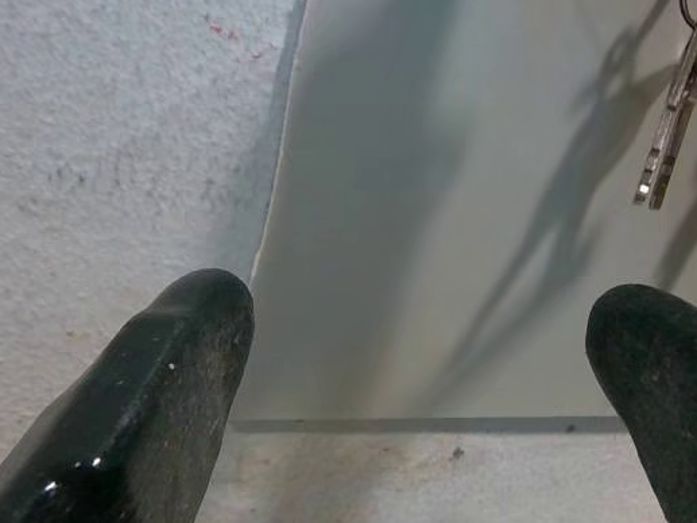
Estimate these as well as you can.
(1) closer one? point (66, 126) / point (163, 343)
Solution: Point (163, 343), I think.
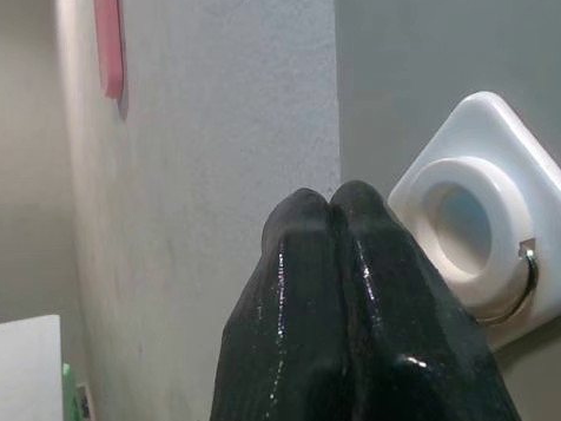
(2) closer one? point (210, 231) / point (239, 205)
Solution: Point (239, 205), I think.
